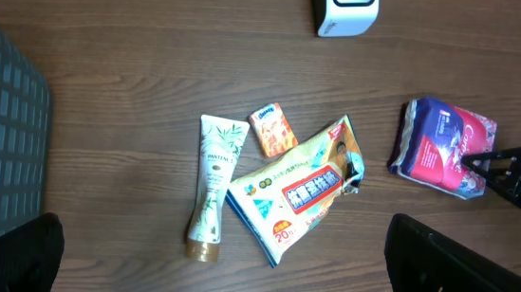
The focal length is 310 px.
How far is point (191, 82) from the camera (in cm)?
51.3
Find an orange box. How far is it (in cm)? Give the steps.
Pixel: (269, 121)
Edges: (262, 109), (283, 151)
Apparent size = √((283 − 262)² + (151 − 109)²) = 47 px
Actual size ≈ 7.4 cm
Distance = focal length × actual size ÷ apparent size = 310 × 7.4 ÷ 47 = 48.8 cm
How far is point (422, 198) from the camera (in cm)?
51.2
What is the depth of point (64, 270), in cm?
44.6
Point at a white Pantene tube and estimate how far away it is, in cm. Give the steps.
Pixel: (222, 131)
Edges: (201, 259), (225, 119)
Apparent size = √((225 − 201)² + (259 − 119)²) = 142 px
Actual size ≈ 20.8 cm
Distance = focal length × actual size ÷ apparent size = 310 × 20.8 ÷ 142 = 45.4 cm
